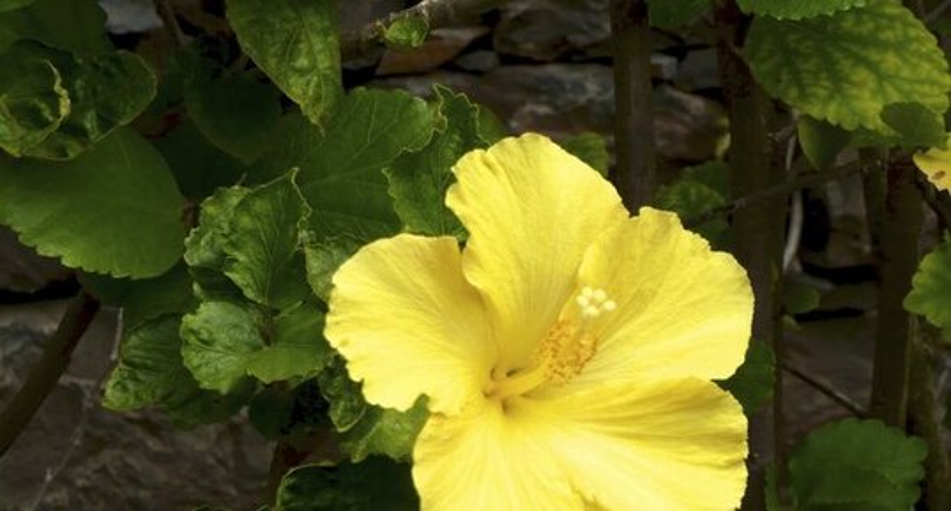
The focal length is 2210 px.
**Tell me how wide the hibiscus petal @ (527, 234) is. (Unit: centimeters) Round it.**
Probably around 5 cm.

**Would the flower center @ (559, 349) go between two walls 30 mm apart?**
Yep

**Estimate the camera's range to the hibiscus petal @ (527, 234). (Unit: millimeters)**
The camera is 696 mm from the hibiscus petal @ (527, 234).

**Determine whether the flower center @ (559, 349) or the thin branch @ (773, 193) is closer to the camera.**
The flower center.

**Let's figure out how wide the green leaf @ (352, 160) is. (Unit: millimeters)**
I'd estimate 58 mm.

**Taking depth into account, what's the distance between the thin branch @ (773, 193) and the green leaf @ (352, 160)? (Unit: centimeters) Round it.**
I get 20 cm.

